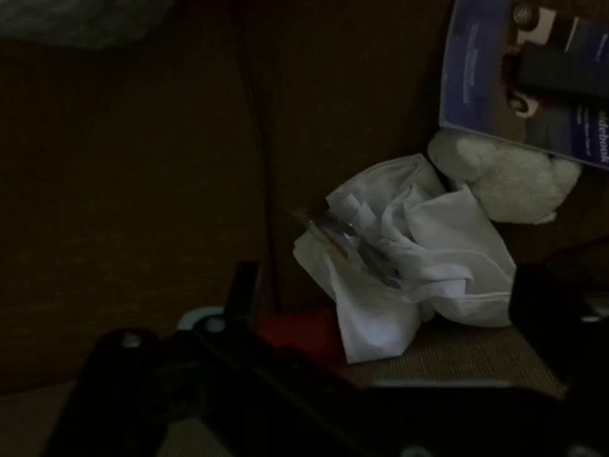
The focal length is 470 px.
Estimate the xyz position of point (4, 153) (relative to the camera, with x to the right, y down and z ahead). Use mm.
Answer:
(-351, -88, 538)

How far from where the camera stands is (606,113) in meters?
0.498

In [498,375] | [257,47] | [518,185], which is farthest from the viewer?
[257,47]

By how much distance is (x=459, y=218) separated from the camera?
1.580ft

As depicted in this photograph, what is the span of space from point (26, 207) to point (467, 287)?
1.664ft

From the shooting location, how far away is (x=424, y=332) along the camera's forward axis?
1.700 ft

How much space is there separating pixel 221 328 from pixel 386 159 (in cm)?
44.3

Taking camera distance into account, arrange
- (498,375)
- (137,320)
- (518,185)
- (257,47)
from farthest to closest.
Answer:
(137,320)
(257,47)
(518,185)
(498,375)

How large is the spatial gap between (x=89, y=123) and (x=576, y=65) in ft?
1.727

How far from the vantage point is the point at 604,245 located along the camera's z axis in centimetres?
53.2

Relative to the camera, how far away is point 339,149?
531 millimetres

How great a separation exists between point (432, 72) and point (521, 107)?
9.8 centimetres

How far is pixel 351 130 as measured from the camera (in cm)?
52.5

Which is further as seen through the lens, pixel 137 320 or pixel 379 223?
pixel 137 320

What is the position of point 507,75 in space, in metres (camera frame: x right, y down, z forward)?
(0.209, -0.157, 0.483)

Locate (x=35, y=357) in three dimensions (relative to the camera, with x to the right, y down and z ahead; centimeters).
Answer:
(-34.4, 16.5, 59.0)

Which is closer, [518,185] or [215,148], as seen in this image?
[518,185]

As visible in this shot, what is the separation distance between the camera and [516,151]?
46.4 cm

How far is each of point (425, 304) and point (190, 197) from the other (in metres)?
0.291

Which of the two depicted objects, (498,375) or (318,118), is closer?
(498,375)

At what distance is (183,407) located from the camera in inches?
4.45

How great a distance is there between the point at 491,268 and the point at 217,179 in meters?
0.312

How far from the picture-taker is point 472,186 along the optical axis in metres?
0.477
